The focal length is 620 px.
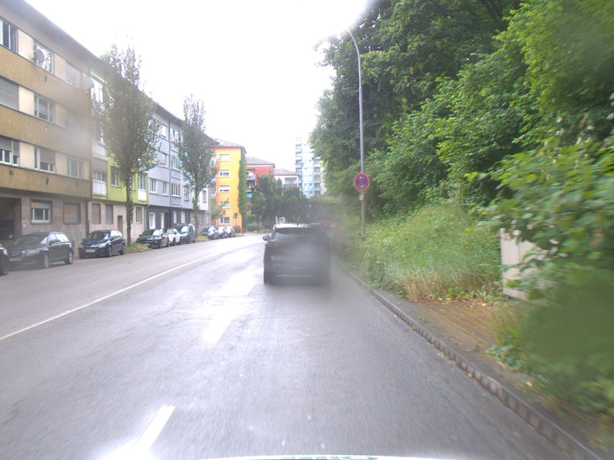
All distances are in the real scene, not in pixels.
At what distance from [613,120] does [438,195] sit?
12.3m

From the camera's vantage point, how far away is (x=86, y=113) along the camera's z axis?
4314 centimetres

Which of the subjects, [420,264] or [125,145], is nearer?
[420,264]

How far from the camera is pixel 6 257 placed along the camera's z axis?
2247cm

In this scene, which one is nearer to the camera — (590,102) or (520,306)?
(520,306)

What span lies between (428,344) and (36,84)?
33205 mm

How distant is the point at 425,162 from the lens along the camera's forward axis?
2687 cm

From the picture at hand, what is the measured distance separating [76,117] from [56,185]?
601 centimetres

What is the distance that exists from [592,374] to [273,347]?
4278 mm

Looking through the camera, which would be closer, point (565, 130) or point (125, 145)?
point (565, 130)

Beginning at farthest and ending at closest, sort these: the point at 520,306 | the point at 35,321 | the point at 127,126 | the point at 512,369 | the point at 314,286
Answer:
the point at 127,126 > the point at 314,286 > the point at 35,321 > the point at 520,306 > the point at 512,369

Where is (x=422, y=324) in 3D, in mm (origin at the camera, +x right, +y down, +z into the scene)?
(1746, 1357, 9419)

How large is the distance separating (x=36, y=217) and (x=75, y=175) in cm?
612

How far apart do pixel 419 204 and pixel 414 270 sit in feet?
45.2

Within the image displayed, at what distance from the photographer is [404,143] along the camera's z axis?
27.6 meters

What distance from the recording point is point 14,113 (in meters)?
32.5

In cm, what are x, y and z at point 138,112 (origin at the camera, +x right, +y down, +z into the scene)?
(-1141, -760, 4169)

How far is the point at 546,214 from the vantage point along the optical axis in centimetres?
477

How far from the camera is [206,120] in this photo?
64.5 metres

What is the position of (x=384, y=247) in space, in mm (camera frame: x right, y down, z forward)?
(2278, 499, 18198)

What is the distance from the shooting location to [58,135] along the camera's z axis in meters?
38.4

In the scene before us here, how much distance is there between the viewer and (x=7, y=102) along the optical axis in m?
32.0

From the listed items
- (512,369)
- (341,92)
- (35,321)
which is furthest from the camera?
(341,92)
